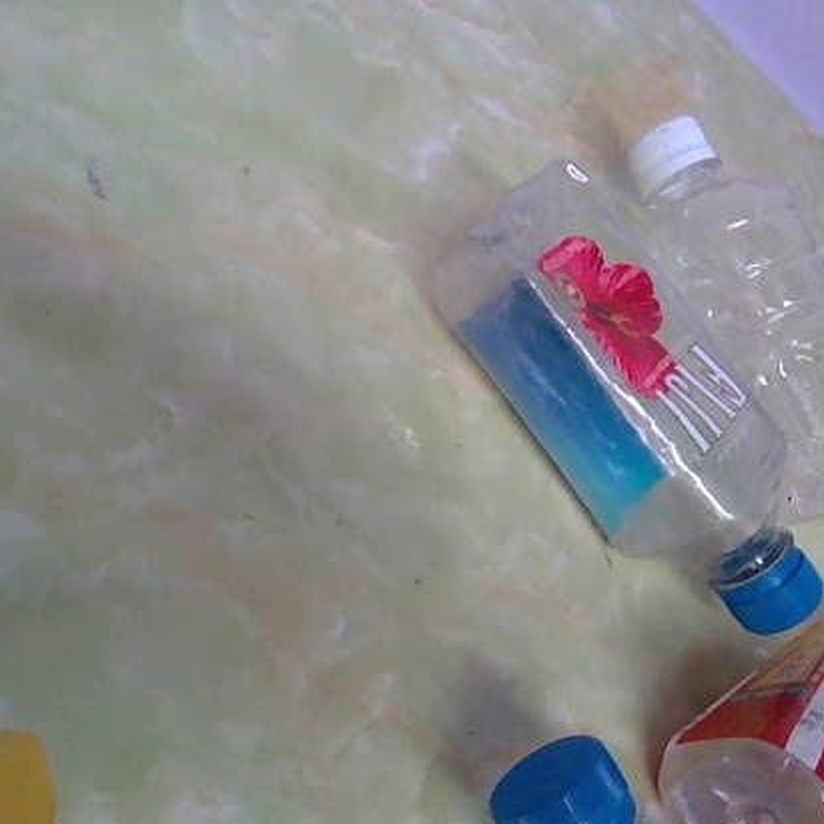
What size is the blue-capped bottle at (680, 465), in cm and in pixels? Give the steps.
Actual size ≈ 15.9 cm
Opposite edges: (495, 215), (799, 624)
Size in the image = √((799 - 495)² + (624 - 215)²) = 510 px
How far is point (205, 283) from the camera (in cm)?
21.1
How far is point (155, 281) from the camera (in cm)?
20.3
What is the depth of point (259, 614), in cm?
19.0
